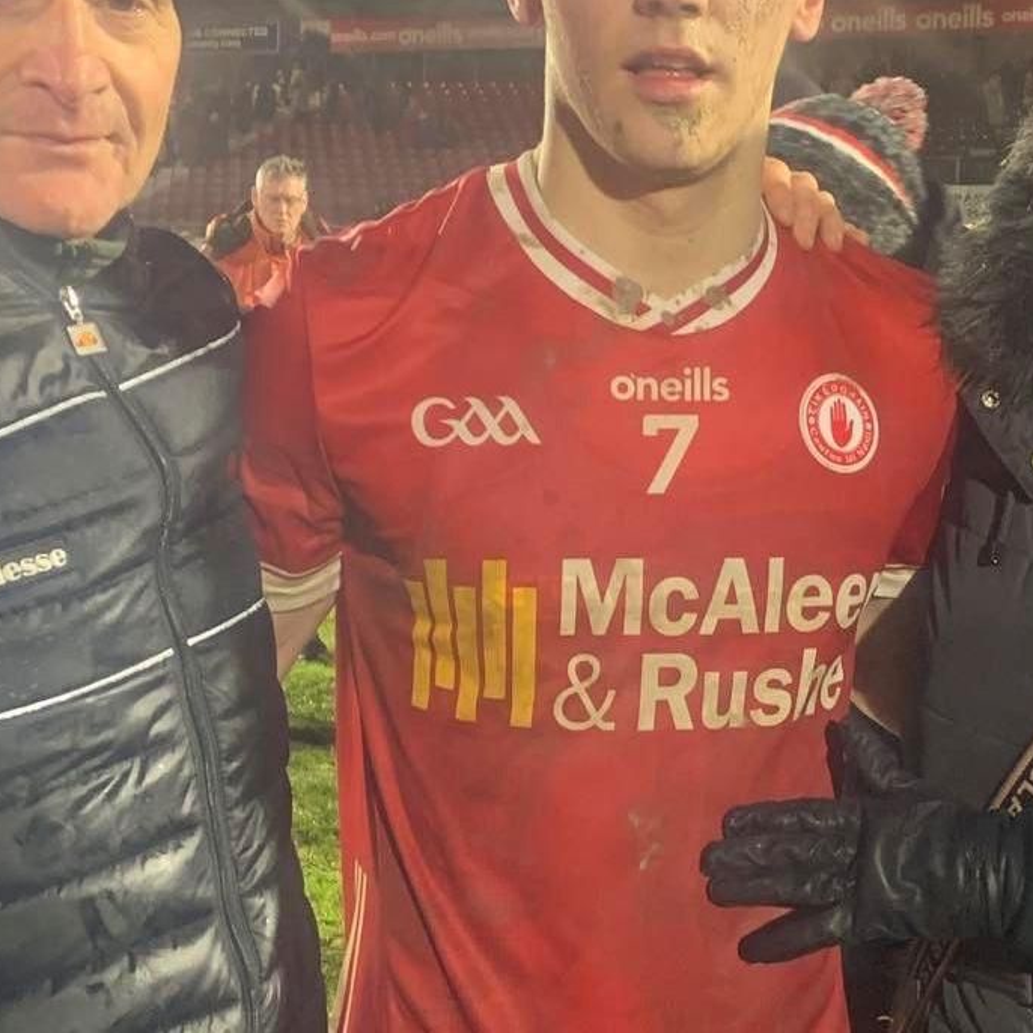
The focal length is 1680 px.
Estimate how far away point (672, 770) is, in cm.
110.7
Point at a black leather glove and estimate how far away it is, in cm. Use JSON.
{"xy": [884, 865], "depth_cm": 103.4}
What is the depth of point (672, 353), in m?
1.13
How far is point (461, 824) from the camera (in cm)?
111.4
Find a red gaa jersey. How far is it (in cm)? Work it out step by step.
Location: (585, 589)
Edges: (529, 166), (548, 1027)
Apparent size = sqrt((548 - 529)^2 + (1027 - 166)^2) = 861 px
Physical size: about 57.1 cm
Distance from the camera = focal length * physical size / apparent size = 1680 * 57.1 / 861 = 111.4 cm
